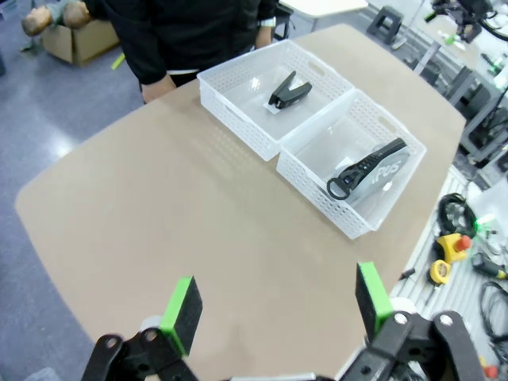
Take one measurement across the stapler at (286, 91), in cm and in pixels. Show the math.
Physical size ~ 5.4 cm
Opposite edges: (279, 85), (297, 101)
Size in pixels = sqrt((297 - 279)**2 + (101 - 85)**2) = 24 px
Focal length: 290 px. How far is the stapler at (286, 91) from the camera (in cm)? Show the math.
Distance = focal length * physical size / size in pixels = 290 * 5.4 / 24 = 65.2 cm
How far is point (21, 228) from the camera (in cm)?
117.5
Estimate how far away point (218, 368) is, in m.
0.354
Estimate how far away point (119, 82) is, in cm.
179.4
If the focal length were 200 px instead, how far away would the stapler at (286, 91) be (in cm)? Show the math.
Distance = focal length * physical size / size in pixels = 200 * 5.4 / 24 = 45.0 cm
